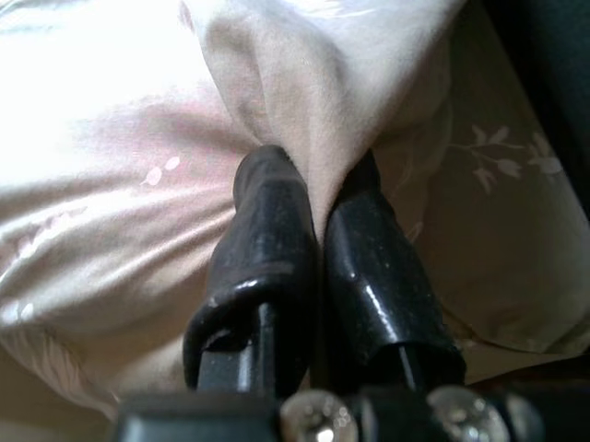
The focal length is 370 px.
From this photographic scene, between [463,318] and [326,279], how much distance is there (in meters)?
0.275

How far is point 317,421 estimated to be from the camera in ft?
0.182

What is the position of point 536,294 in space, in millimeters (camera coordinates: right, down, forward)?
(197, 64, 302)

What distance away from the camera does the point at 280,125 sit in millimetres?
74

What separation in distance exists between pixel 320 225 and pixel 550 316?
32.3cm

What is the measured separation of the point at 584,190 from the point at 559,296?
0.102m

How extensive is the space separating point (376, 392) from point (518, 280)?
0.977 feet

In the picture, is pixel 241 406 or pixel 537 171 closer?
pixel 241 406

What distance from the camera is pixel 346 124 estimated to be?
6.5 centimetres

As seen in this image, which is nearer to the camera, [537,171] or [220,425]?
[220,425]

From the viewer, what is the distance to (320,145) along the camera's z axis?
0.064 m

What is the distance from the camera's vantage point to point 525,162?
0.332 m

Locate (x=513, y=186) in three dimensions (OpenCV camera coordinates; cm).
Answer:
(19.1, -2.6, 32.4)

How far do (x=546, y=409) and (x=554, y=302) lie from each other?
1.006 feet

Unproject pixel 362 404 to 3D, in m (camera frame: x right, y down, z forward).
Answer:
(0.011, 0.030, 0.058)

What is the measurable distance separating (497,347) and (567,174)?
0.178 m

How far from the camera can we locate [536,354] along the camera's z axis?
0.298m

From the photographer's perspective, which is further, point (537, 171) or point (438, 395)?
point (537, 171)

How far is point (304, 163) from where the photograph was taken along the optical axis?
0.065 metres

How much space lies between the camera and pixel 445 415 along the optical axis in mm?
55

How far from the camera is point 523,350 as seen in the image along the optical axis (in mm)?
298
